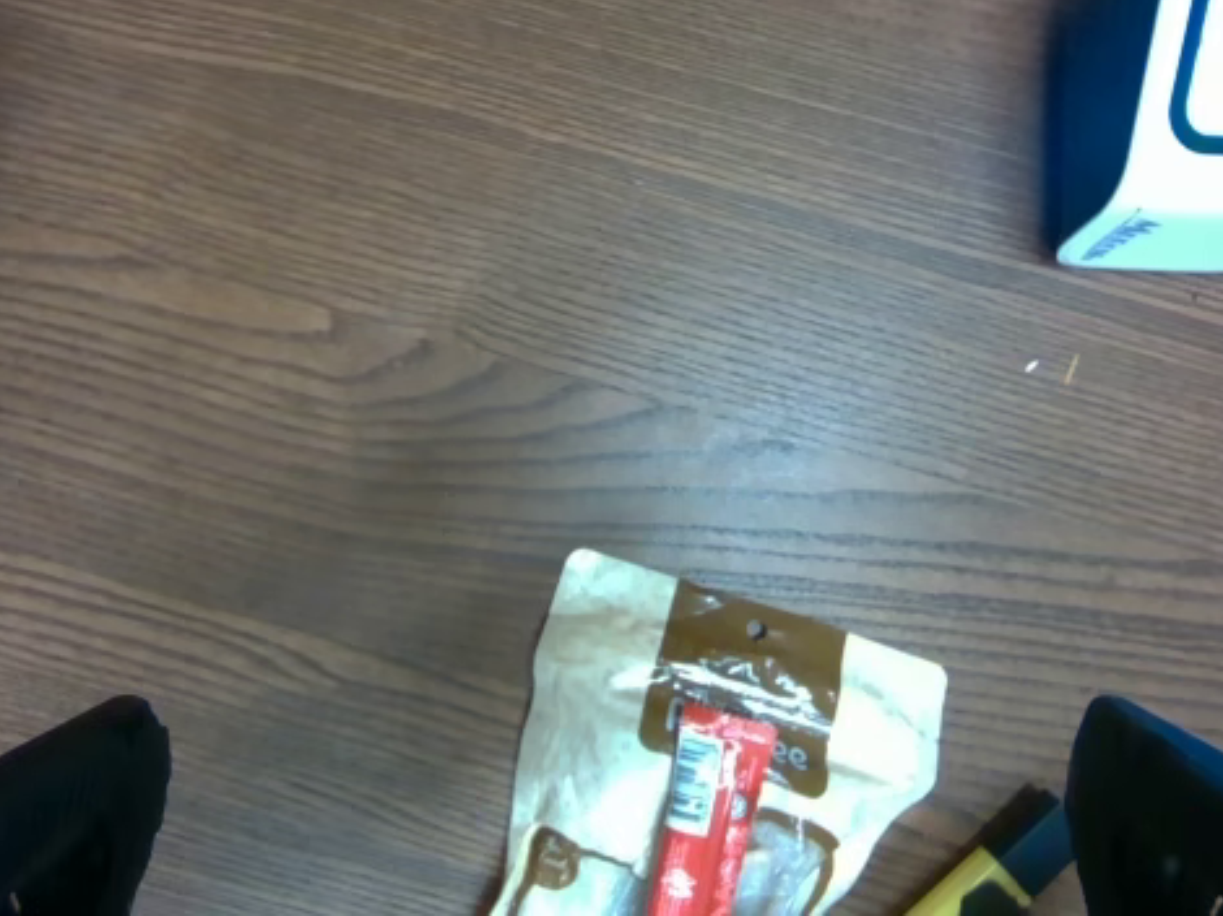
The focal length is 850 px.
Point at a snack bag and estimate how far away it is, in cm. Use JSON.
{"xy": [657, 644], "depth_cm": 31.8}
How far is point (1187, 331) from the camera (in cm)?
33.9
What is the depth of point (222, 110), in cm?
33.5
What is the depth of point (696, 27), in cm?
34.0
